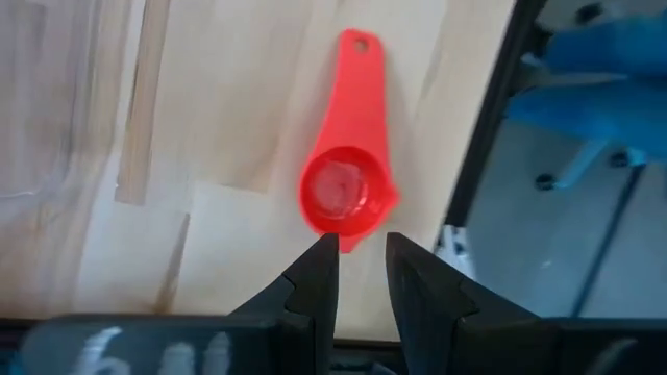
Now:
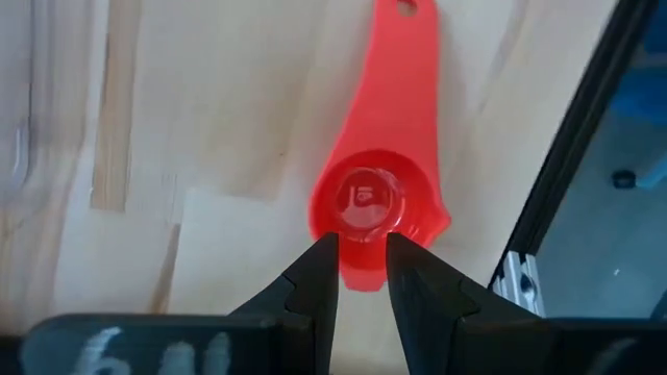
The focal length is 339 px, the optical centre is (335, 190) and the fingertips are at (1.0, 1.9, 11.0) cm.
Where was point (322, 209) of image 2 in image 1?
[306, 196]
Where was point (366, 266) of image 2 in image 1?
[340, 235]
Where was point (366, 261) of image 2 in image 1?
[340, 231]
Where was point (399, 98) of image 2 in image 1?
[359, 110]
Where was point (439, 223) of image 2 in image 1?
[393, 200]
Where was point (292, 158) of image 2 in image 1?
[278, 155]
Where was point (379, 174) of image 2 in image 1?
[346, 165]
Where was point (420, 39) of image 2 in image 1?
[372, 69]
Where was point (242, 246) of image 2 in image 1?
[240, 231]
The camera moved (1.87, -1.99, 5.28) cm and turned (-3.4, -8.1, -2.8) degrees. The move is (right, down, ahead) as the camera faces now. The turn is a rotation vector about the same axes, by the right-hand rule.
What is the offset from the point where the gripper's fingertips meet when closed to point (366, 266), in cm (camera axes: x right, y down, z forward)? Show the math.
In image 1: (340, 235)
Lens distortion: small
Without the rotation = (340, 235) rotated by (3.4, 8.1, 2.8) degrees = (386, 216)
Disparity in y = 216 - 266 = -50 px
Pixels from centre = 216 - 190 = 26 px
Depth = (focal length * move down - pixels from centre * move ahead) / disparity = (339 * (-1.99) - 26 * 5.28) / (-50) = (-674.61 - 137.28) / (-50) = -811.89 / (-50) = 16.2 cm
Right of the camera = (x - centre x) * depth / focal length = (366 - 335) * 16.2 / 339 = 1.5 cm
Down from the camera = (y - centre y) * depth / focal length = (266 - 190) * 16.2 / 339 = 3.6 cm
Offset = (right, down, depth) - fingertips = (1.5, 3.6, 16.2) - (1.0, 1.9, 11.0) = (0.5, 1.7, 5.2) cm
Between the fingers? no
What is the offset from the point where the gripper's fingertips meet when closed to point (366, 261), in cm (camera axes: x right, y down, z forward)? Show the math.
In image 1: (340, 231)
Lens distortion: small
Without the rotation = (340, 231) rotated by (3.4, 8.1, 2.8) degrees = (387, 212)
Disparity in y = 212 - 261 = -49 px
Pixels from centre = 212 - 190 = 22 px
Depth = (focal length * move down - pixels from centre * move ahead) / disparity = (339 * (-1.99) - 22 * 5.28) / (-49) = (-674.61 - 116.16) / (-49) = -790.77 / (-49) = 16.1 cm
Right of the camera = (x - centre x) * depth / focal length = (366 - 335) * 16.1 / 339 = 1.5 cm
Down from the camera = (y - centre y) * depth / focal length = (261 - 190) * 16.1 / 339 = 3.4 cm
Offset = (right, down, depth) - fingertips = (1.5, 3.4, 16.1) - (1.0, 1.9, 11.0) = (0.5, 1.5, 5.1) cm
Between the fingers? no
